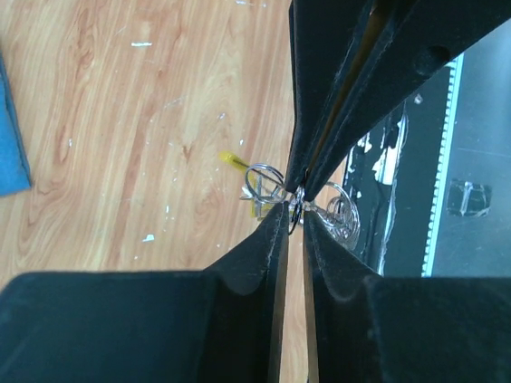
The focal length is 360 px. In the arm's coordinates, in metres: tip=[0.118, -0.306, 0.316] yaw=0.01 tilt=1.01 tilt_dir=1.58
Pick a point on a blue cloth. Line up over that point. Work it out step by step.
Blue cloth: at (14, 172)
Where the gripper would land: (293, 212)
Offset right in the picture ≈ -0.342 m
Offset up in the picture ≈ 0.042 m
Picture right, in the arm's axes = (cos(yaw), sin(yaw)) = (cos(0.01), sin(0.01)) = (1.000, 0.010)
Picture up, in the arm's axes = (-sin(yaw), cos(yaw)) = (-0.010, 1.000)
Move = offset right * picture right + offset up * picture up = -0.342 * (1.000, 0.010) + 0.042 * (-0.010, 1.000) = (-0.342, 0.039) m
New position = tip + move = (0.118, -0.306) + (-0.342, 0.039) = (-0.224, -0.267) m
Length of the move = sqrt((-0.342)^2 + 0.039^2) = 0.344 m
Lined up before moving (within 0.02 m)? 0.344 >= 0.02, so no
